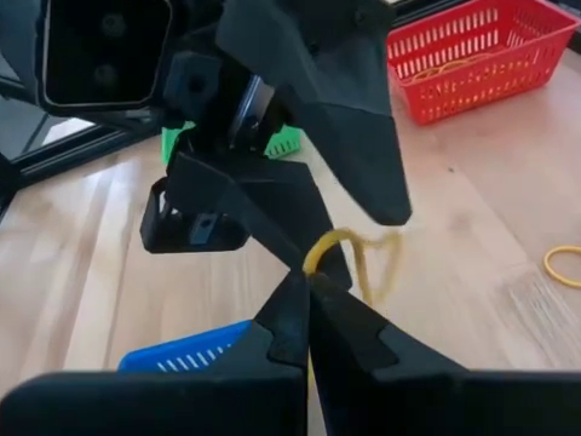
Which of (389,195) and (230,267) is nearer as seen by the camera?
(389,195)

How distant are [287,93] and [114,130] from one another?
1.714 ft

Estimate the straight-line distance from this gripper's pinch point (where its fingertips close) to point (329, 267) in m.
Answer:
0.021

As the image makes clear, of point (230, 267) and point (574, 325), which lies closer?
point (574, 325)

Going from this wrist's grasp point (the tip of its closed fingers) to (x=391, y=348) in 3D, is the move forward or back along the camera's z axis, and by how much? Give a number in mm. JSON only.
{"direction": "back", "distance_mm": 43}

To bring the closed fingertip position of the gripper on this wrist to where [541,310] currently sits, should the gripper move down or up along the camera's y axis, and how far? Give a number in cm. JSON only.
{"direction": "down", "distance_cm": 3.8}

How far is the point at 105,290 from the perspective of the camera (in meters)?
0.374

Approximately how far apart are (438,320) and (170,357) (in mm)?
174

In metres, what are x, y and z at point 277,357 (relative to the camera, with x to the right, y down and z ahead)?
(-0.002, 0.022, 0.061)

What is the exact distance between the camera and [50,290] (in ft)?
1.312

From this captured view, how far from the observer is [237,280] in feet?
1.091

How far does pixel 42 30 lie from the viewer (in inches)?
4.50

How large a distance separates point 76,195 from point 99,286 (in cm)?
19.2

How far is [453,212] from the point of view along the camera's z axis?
0.313 metres

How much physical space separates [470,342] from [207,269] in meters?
0.216

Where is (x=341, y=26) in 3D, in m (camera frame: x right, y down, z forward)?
(0.016, -0.059, 0.121)

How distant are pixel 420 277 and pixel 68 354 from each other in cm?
30.1

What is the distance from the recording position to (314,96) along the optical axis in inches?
4.25

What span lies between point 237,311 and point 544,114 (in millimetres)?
315

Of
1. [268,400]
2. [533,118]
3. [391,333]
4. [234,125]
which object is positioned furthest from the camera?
[533,118]

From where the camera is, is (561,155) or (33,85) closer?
(33,85)

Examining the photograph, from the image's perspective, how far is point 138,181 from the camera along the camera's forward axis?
48.9 cm

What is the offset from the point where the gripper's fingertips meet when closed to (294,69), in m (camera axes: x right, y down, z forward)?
(-0.004, -0.061, 0.002)

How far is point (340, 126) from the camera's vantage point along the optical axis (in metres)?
0.106

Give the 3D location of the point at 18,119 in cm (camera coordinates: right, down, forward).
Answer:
(-223.4, -81.0, 310.1)

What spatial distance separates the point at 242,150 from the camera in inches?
6.39

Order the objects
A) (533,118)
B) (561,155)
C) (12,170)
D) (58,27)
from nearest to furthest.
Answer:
(58,27) → (561,155) → (533,118) → (12,170)
